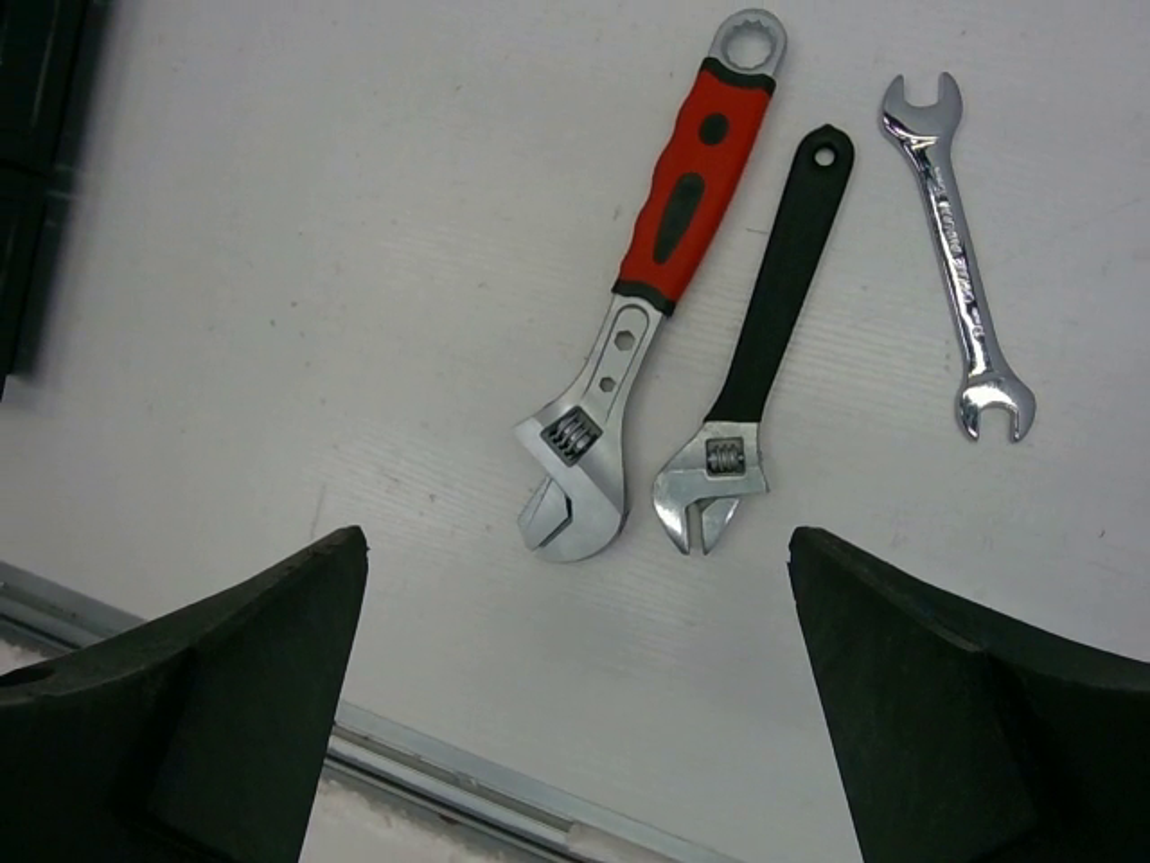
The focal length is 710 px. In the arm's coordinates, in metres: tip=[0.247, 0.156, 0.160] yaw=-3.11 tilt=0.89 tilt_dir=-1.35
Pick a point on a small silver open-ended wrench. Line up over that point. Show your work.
Small silver open-ended wrench: at (958, 252)
Going straight down, the gripper lands at: (663, 498)
Gap right in the picture ≈ 0.122 m
Gap up in the picture ≈ 0.100 m
Picture right, in the arm's axes = (cos(yaw), sin(yaw)) = (cos(-3.11), sin(-3.11)) = (-1.000, -0.032)
Picture up, in the arm's axes = (-sin(yaw), cos(yaw)) = (0.032, -1.000)
Move = gap right × picture right + gap up × picture up = 0.122 × (-1.000, -0.032) + 0.100 × (0.032, -1.000) = (-0.119, -0.104) m
New position = tip + move = (0.247, 0.156) + (-0.119, -0.104) = (0.128, 0.052) m
Length of the move = √((-0.119)² + (-0.104)²) = 0.158 m
Lined up before the move (within 0.02 m)? 0.158 ≥ 0.02, so no
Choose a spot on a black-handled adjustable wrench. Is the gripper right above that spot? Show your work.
Black-handled adjustable wrench: at (769, 333)
Going straight down, the gripper lands at: (663, 498)
Gap right in the picture ≈ 0.046 m
Gap up in the picture ≈ 0.070 m
Picture right, in the arm's axes = (cos(yaw), sin(yaw)) = (cos(-3.11), sin(-3.11)) = (-1.000, -0.032)
Picture up, in the arm's axes = (-sin(yaw), cos(yaw)) = (0.032, -1.000)
Move = gap right × picture right + gap up × picture up = 0.046 × (-1.000, -0.032) + 0.070 × (0.032, -1.000) = (-0.044, -0.071) m
New position = tip + move = (0.247, 0.156) + (-0.044, -0.071) = (0.203, 0.085) m
Length of the move = √((-0.044)² + (-0.071)²) = 0.084 m
Lined up (within 0.02 m)? 0.084 ≥ 0.02, so no
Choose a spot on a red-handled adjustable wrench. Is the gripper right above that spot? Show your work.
Red-handled adjustable wrench: at (669, 225)
Going straight down, the gripper lands at: (663, 498)
Gap right in the picture ≈ 0.006 m
Gap up in the picture ≈ 0.116 m
Picture right, in the arm's axes = (cos(yaw), sin(yaw)) = (cos(-3.11), sin(-3.11)) = (-1.000, -0.032)
Picture up, in the arm's axes = (-sin(yaw), cos(yaw)) = (0.032, -1.000)
Move = gap right × picture right + gap up × picture up = 0.006 × (-1.000, -0.032) + 0.116 × (0.032, -1.000) = (-0.002, -0.116) m
New position = tip + move = (0.247, 0.156) + (-0.002, -0.116) = (0.245, 0.040) m
Length of the move = √((-0.002)² + (-0.116)²) = 0.116 m
Lined up (within 0.02 m)? 0.116 ≥ 0.02, so no
